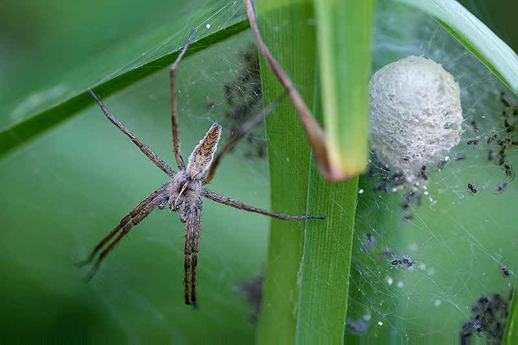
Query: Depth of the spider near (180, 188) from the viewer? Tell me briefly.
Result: 65 millimetres or so.
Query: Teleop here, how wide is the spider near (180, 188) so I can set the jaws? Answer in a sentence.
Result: I'd put it at 36 millimetres.
